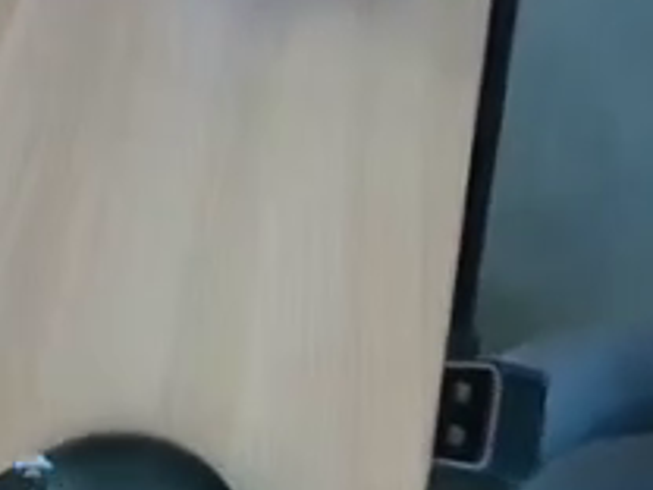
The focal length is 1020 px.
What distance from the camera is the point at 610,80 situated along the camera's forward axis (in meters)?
1.697

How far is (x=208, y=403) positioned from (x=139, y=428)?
0.020m

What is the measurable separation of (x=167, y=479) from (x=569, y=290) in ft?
4.654

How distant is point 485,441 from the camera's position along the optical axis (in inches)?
16.74

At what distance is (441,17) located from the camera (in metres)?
0.315

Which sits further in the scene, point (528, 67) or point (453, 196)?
point (528, 67)

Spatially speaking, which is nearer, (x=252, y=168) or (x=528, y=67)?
(x=252, y=168)

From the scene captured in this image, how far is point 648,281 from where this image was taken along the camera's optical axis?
1676 millimetres

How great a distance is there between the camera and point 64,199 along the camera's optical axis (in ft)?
0.831

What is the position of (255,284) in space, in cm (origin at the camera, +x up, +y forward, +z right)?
(-1.1, 27.6, -2.0)

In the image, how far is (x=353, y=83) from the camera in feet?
0.976

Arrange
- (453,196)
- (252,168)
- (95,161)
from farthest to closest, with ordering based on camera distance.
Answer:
(453,196) → (252,168) → (95,161)

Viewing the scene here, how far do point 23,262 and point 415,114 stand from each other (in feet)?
0.403

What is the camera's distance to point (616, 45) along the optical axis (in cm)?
171.4

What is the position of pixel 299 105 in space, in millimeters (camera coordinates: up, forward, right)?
(38, 288, -8)

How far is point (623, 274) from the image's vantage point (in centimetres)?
165.5

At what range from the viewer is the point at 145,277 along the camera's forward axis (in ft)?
0.856

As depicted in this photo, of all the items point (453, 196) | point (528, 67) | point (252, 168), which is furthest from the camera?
point (528, 67)

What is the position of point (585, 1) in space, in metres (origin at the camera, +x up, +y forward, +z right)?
(0.366, 1.697, 0.384)

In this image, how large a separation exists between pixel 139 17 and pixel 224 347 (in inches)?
3.51

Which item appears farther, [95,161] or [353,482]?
[353,482]

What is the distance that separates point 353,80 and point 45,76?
0.088 m
